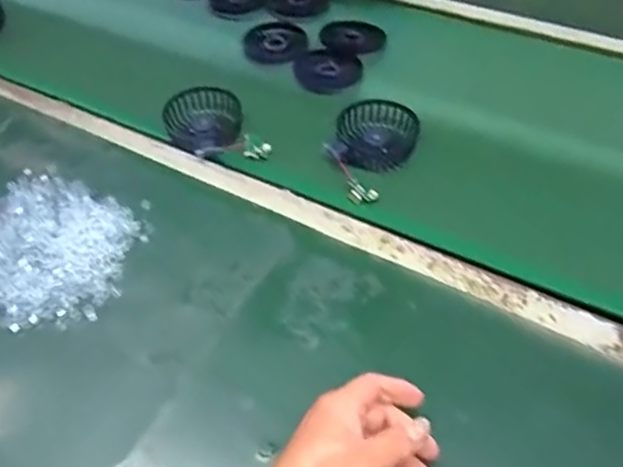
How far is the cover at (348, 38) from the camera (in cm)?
76.6
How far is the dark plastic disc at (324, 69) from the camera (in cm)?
73.6
